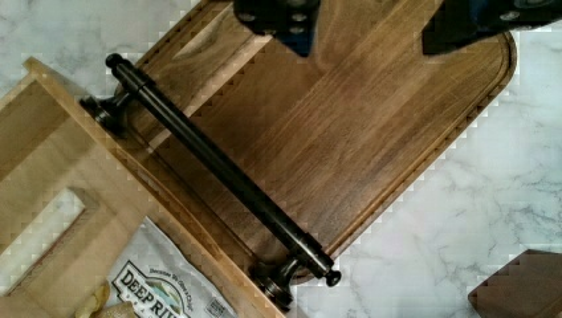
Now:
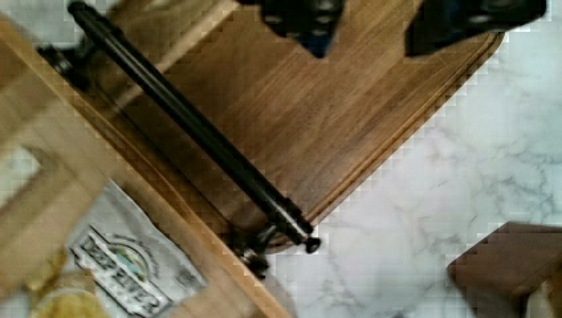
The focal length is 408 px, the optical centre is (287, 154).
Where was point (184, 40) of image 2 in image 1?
[210, 84]
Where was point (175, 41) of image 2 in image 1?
[202, 86]
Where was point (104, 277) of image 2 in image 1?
[143, 310]
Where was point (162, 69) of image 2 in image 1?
[190, 112]
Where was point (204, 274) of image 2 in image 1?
[234, 306]
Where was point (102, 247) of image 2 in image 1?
[141, 281]
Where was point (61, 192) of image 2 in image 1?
[101, 229]
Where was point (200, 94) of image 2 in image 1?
[226, 134]
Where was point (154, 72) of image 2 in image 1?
[183, 118]
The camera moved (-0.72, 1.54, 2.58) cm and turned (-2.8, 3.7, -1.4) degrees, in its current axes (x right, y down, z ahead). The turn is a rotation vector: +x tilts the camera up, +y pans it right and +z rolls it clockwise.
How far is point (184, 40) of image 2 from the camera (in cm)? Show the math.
In image 1: (210, 84)
Lens distortion: small
Without the rotation = (210, 84) rotated by (2.8, -3.7, 1.4) degrees = (183, 60)
Shift in y = 60 − 40 = 20 px
Pixels from centre = 60 − 154 = -94 px
Depth = (focal length × move down − pixels from centre × move ahead) / shift = (408 × 1.54 − (-94) × 2.58) / 20 = (628.32 − (-242.52)) / 20 = 870.84 / 20 = 43.5 cm
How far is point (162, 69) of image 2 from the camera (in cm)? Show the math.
In image 1: (190, 112)
Lens distortion: small
Without the rotation = (190, 112) rotated by (2.8, -3.7, 1.4) degrees = (162, 88)
Shift in y = 88 − 69 = 19 px
Pixels from centre = 88 − 154 = -66 px
Depth = (focal length × move down − pixels from centre × move ahead) / shift = (408 × 1.54 − (-66) × 2.58) / 19 = (628.32 − (-170.28)) / 19 = 798.6 / 19 = 42.0 cm
